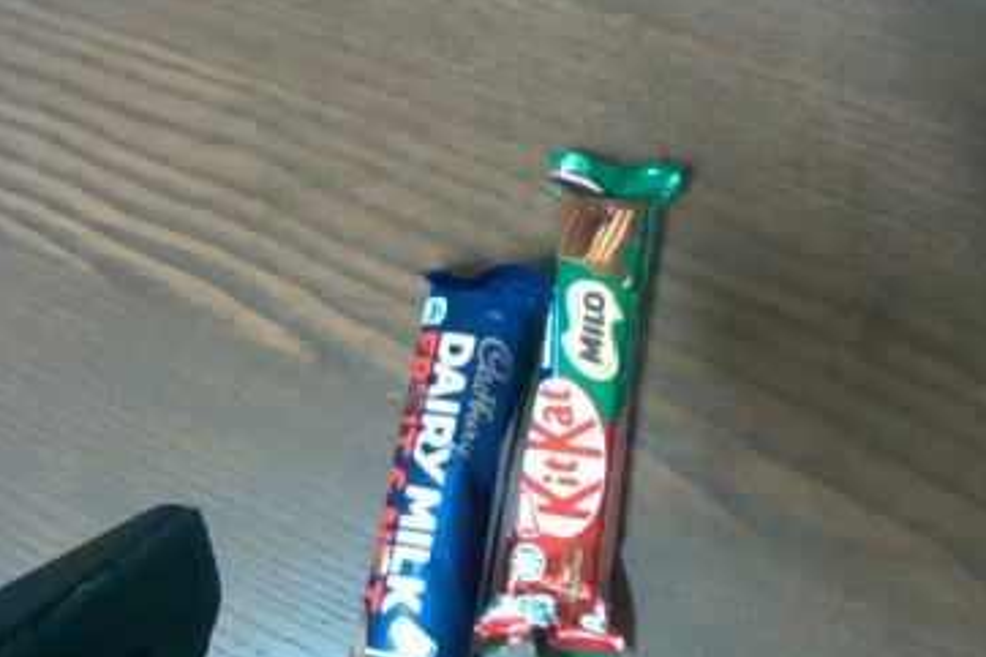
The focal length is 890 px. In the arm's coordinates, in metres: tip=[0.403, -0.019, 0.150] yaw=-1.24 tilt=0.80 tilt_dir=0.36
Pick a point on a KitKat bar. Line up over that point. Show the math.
KitKat bar: pixel (546, 606)
Spot straight below the gripper: (622, 556)
Offset right in the picture ≈ -0.019 m
Offset up in the picture ≈ -0.012 m
Picture right, in the arm's axes = (cos(yaw), sin(yaw)) = (cos(-1.24), sin(-1.24)) = (0.325, -0.946)
Picture up, in the arm's axes = (-sin(yaw), cos(yaw)) = (0.946, 0.325)
Move = offset right × picture right + offset up × picture up = -0.019 × (0.325, -0.946) + (-0.012) × (0.946, 0.325) = (-0.018, 0.014) m
Target = tip + move = (0.403, -0.019) + (-0.018, 0.014) = (0.385, -0.005) m
Distance to move = √((-0.018)² + 0.014²) = 0.023 m
Lined up already (within 0.02 m)? 0.023 ≥ 0.02, so no
